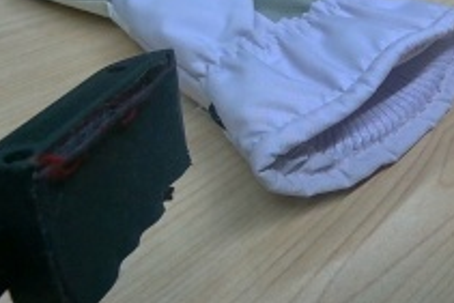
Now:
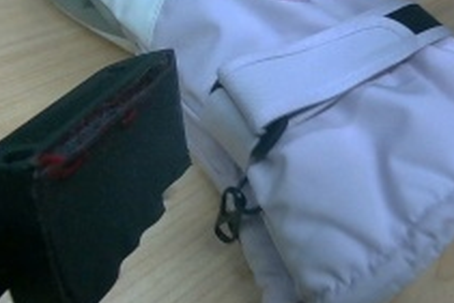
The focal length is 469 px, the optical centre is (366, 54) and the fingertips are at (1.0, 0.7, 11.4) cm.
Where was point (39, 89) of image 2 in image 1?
[19, 58]
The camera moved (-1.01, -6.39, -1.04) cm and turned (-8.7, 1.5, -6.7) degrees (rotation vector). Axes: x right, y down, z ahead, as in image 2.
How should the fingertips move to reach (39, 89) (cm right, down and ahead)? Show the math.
In image 1: (19, 58)
Lens distortion: small
Corrected for the turn = (19, 58) rotated by (8.7, -1.5, 6.7) degrees = (0, -57)
Disparity in y = -57 - 89 = -146 px
Pixels from centre = -57 - 54 = -111 px
Depth = (focal length * move down - pixels from centre * move ahead) / disparity = (469 * (-6.39) - (-111) * (-1.04)) / (-146) = (-2996.91 - 115.44) / (-146) = -3112.35 / (-146) = 21.3 cm
Right of the camera: about -15.0 cm
Down from the camera: about 1.6 cm
From the fingertips = (right, down, depth) - fingertips = (-15.0, 1.6, 21.3) - (1.0, 0.7, 11.4) = (-16.0, 0.9, 9.9) cm
Is that point where the fingertips would close? no
